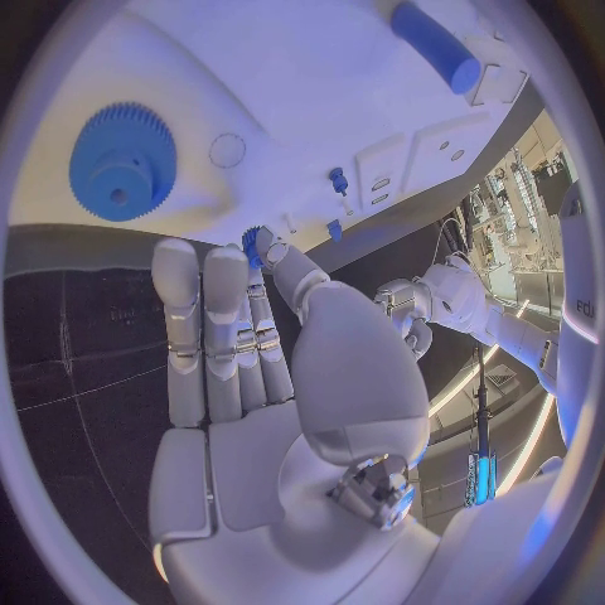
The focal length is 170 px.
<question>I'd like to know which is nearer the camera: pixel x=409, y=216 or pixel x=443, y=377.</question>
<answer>pixel x=409, y=216</answer>
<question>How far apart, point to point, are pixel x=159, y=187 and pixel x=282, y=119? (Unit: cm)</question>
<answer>7.5</answer>
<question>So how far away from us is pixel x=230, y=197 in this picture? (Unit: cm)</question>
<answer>12.6</answer>
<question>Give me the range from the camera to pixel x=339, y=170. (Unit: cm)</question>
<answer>14.0</answer>
